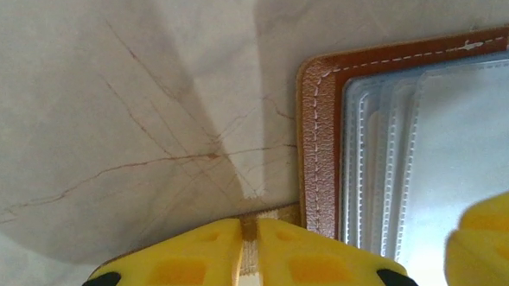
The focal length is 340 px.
Input: Tell me how to nudge the arm so it's aiming right at the thin tan strip at (x=249, y=231). Measure in centimetres.
Output: 0.1 centimetres right and 0.1 centimetres up.
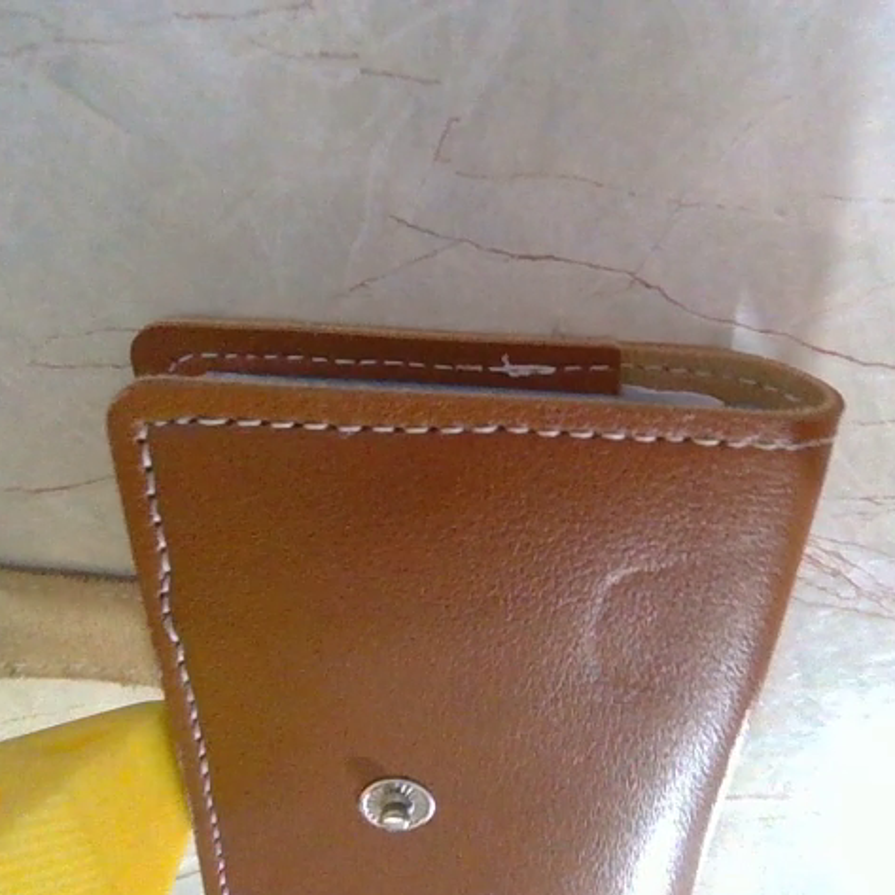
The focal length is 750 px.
Input: Tell me how to nudge the arm so it's aiming right at the wallet at (x=475, y=568). Measure in centimetres.
Output: 1.0 centimetres left and 2.8 centimetres up.
